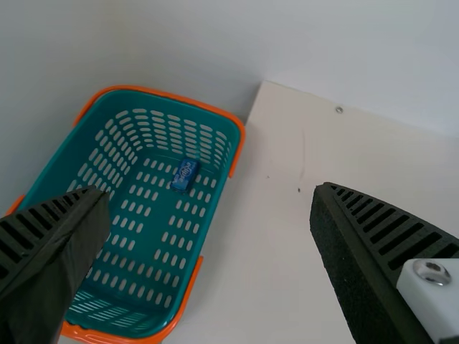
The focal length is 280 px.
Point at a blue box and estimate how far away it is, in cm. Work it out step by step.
Location: (186, 175)
Edges: (177, 171), (193, 179)
Span in pixels = √((193 - 177)² + (179 - 171)²) = 18 px
Physical span ≈ 4.1 cm
Distance = focal length · physical span / span in pixels = 280 · 4.1 / 18 = 63.8 cm
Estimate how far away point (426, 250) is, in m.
0.074
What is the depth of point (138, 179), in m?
0.633
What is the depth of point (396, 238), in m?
0.079
